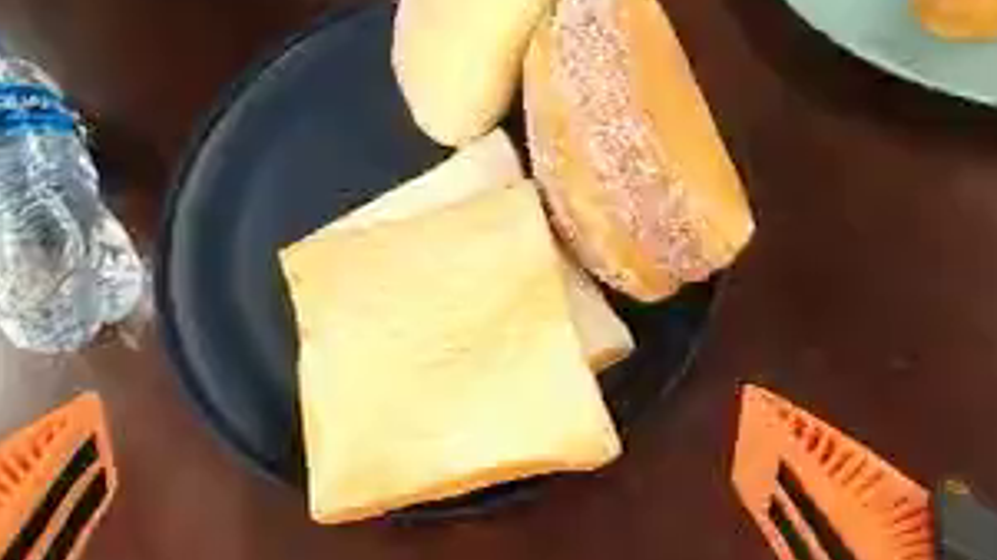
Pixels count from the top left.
- estimated width of the bread slice at column 445, row 386 (mm): 106
- lens-to-bread slice at column 445, row 386 distance (mm): 289
